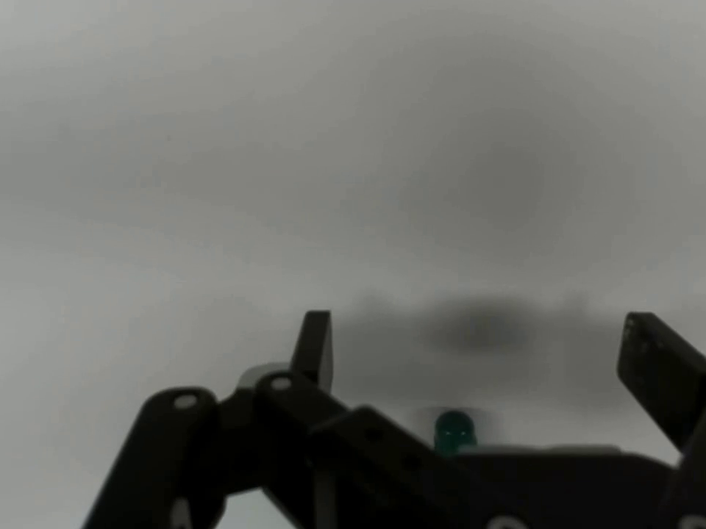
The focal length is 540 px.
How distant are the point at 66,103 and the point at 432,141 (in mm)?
130

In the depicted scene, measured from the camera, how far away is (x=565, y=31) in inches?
6.73

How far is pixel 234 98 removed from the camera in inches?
7.45

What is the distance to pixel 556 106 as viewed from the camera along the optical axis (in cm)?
17.8

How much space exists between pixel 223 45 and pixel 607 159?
0.136 meters

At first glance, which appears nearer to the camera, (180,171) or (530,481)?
(530,481)

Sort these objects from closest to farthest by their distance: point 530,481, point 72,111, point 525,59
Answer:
point 530,481, point 525,59, point 72,111

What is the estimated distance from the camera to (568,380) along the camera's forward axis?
0.205m

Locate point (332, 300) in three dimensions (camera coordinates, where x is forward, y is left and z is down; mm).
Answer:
(206, 8, 14)

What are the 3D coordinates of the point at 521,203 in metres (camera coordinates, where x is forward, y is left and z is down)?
(0.188, -0.059, -0.021)

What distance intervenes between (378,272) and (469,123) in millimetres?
62

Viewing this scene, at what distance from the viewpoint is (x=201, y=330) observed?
0.708 feet

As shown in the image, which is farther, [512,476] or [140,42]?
[140,42]

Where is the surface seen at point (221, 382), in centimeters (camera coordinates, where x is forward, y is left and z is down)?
(22.1, 5.3, 4.8)

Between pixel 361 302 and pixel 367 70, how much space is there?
0.083 metres

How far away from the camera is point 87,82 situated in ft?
0.635

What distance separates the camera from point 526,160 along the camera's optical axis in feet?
0.603

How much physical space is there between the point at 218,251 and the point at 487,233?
0.100m

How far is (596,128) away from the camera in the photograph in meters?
0.178

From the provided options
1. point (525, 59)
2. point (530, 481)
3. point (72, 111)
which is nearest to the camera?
point (530, 481)

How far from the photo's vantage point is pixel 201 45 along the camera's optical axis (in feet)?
0.608

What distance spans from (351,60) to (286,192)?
5.1 cm

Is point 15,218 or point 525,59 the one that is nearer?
point 525,59
